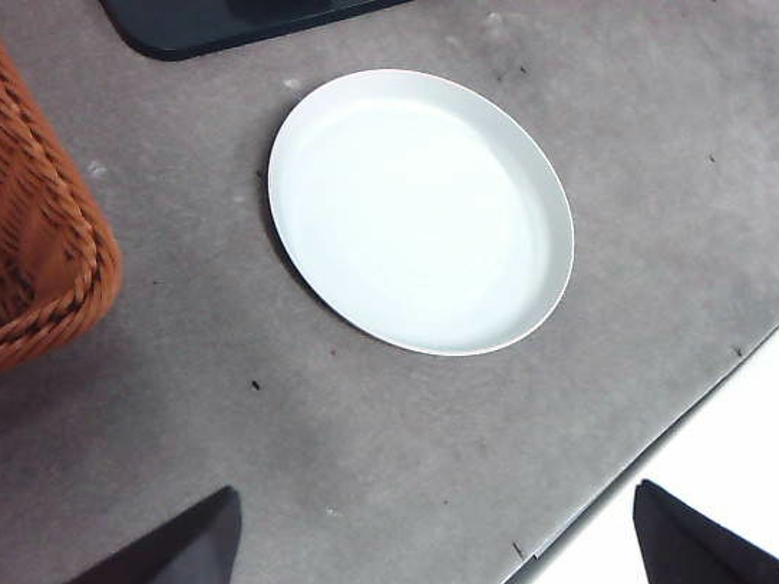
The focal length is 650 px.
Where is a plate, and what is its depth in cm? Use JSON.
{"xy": [418, 208], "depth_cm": 39.2}
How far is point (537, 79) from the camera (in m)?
0.474
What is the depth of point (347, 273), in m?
0.360
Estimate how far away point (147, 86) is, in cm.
36.0
